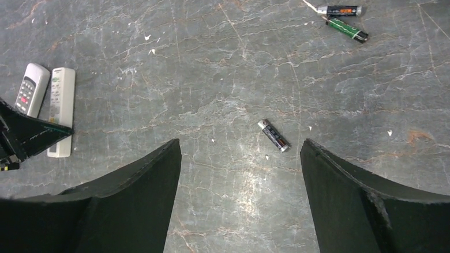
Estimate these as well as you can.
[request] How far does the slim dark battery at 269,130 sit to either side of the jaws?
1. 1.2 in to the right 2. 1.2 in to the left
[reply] 1. 1.2 in to the right
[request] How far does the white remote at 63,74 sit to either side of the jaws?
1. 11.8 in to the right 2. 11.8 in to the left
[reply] 2. 11.8 in to the left
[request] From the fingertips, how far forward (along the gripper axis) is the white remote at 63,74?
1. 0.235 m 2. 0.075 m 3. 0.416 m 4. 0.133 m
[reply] 1. 0.235 m
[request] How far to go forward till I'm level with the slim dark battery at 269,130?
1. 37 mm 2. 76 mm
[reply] 2. 76 mm
